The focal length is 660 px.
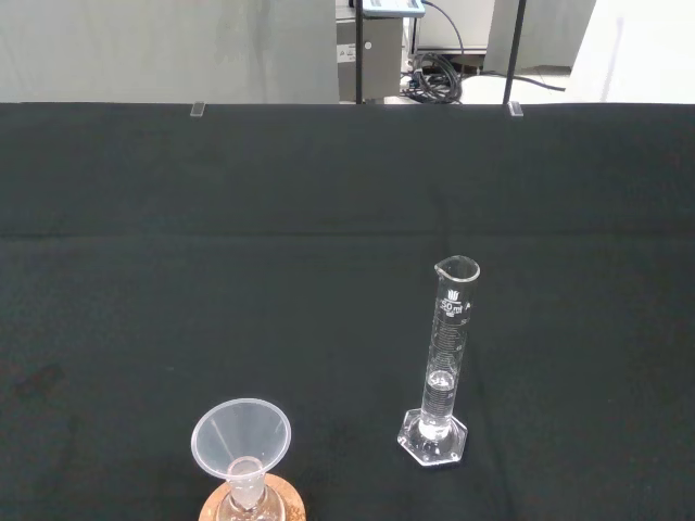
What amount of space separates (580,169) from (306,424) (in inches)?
22.11

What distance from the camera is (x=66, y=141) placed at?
0.958m

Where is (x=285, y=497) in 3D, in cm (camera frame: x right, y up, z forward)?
(-4.9, -17.9, 50.4)

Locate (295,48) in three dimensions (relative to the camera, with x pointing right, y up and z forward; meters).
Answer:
(-0.172, 0.676, 2.106)

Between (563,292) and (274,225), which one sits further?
(274,225)

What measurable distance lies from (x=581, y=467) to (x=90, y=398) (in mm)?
439

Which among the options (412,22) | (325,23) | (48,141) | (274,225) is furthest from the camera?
(412,22)

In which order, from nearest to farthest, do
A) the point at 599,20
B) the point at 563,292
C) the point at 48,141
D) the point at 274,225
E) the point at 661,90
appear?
1. the point at 563,292
2. the point at 274,225
3. the point at 48,141
4. the point at 661,90
5. the point at 599,20

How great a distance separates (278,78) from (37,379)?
169.4cm

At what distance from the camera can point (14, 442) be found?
575 mm

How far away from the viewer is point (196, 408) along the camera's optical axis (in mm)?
606

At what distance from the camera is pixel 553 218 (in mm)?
840

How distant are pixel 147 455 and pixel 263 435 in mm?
172

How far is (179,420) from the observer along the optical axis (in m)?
0.595

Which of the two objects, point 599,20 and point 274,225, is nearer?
point 274,225

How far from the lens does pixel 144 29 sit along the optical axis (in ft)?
6.456

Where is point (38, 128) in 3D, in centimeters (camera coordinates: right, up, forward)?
(-45.8, 19.6, 98.4)

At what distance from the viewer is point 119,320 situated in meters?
0.689

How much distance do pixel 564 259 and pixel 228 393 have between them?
0.416m

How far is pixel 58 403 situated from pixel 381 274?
0.353 m

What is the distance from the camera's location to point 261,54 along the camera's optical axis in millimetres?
2101

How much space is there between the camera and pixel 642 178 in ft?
2.999

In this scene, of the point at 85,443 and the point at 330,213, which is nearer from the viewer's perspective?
the point at 85,443
